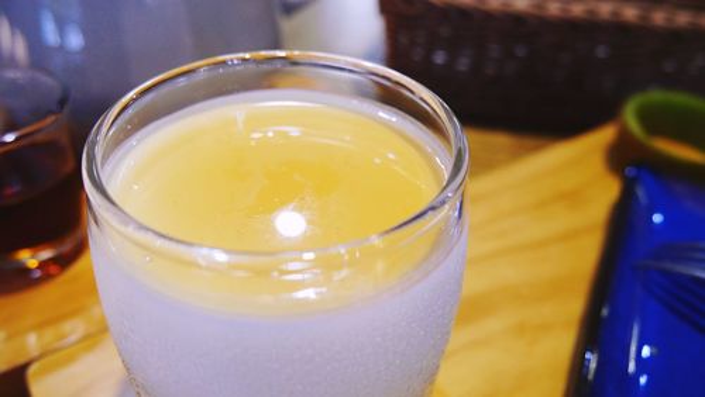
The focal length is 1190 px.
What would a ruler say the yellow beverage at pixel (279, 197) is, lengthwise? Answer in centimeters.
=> around 5.8cm
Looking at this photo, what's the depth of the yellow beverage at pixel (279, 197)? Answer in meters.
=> Estimated at 0.215m.
